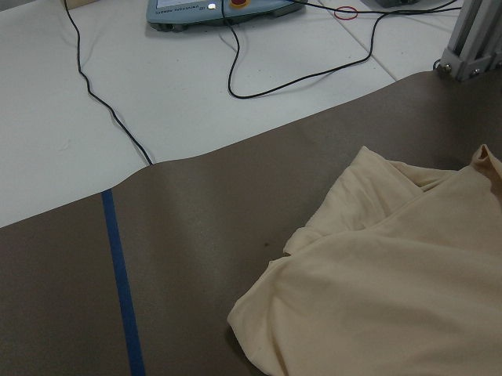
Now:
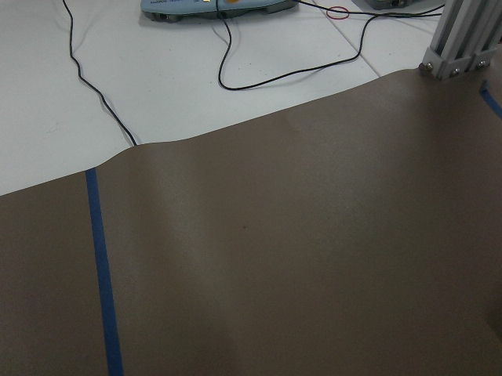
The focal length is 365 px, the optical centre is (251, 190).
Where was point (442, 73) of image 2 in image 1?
[462, 74]
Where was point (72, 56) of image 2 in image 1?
[80, 71]
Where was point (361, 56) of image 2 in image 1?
[372, 56]
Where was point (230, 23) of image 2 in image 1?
[237, 30]
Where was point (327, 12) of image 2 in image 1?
[335, 13]
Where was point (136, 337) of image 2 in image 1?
[162, 365]
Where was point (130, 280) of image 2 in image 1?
[153, 306]
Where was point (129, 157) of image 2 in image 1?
[145, 176]
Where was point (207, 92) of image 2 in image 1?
[217, 101]
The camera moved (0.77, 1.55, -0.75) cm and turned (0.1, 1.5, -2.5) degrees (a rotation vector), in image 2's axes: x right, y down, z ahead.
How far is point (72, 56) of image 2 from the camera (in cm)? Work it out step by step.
Same point in image 1: (80, 71)
Lens distortion: small
Corrected for the turn = (80, 71) rotated by (-0.1, -1.5, 2.5) degrees = (74, 63)
Disparity in y = 63 − 56 = 7 px, too small to triangulate
Depth ≈ 63.8 cm
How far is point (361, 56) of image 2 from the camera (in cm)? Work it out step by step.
Same point in image 1: (372, 56)
Lens distortion: small
Corrected for the turn = (372, 56) rotated by (-0.1, -1.5, 2.5) degrees = (367, 63)
Disparity in y = 63 − 56 = 7 px, too small to triangulate
Depth ≈ 58.8 cm
